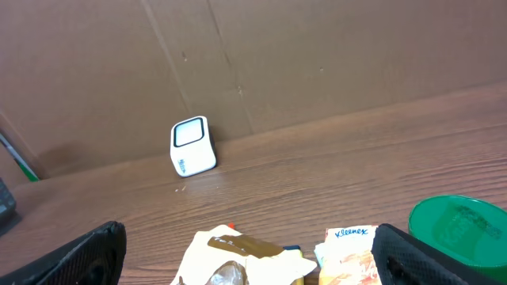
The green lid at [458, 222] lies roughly 16.9cm from the fingertips.
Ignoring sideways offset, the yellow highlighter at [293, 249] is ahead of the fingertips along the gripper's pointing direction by 15.0cm.
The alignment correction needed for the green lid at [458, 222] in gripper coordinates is 14.5cm to the right and 5.5cm down.
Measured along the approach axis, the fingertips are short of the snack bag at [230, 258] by 11.7cm.
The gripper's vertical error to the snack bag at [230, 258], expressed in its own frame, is 14.7cm down.
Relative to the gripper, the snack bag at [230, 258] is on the left.
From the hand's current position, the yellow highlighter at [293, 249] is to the right.
